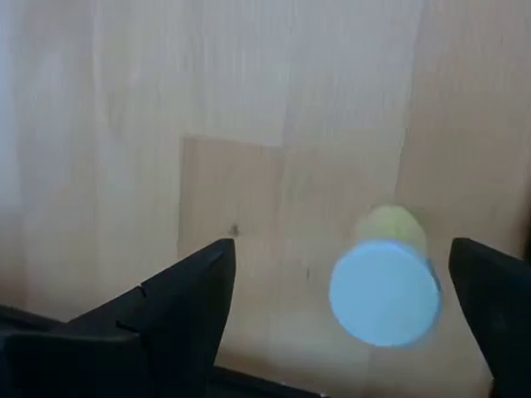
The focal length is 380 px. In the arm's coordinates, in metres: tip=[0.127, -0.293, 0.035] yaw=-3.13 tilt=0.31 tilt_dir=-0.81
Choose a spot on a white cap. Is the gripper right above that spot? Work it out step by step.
White cap: at (386, 295)
Going straight down, the gripper lands at: (339, 257)
Offset right in the picture ≈ 0.013 m
Offset up in the picture ≈ -0.001 m
Picture right, in the arm's axes = (cos(yaw), sin(yaw)) = (cos(-3.13), sin(-3.13)) = (-1.000, -0.012)
Picture up, in the arm's axes = (-sin(yaw), cos(yaw)) = (0.012, -1.000)
Move = offset right · picture right + offset up · picture up = 0.013 · (-1.000, -0.012) + (-0.001) · (0.012, -1.000) = (-0.013, 0.001) m
New position = tip + move = (0.127, -0.293) + (-0.013, 0.001) = (0.114, -0.292) m
Length of the move = √((-0.013)² + 0.001²) = 0.013 m
Lined up (within 0.02 m)? 0.013 < 0.02, so yes
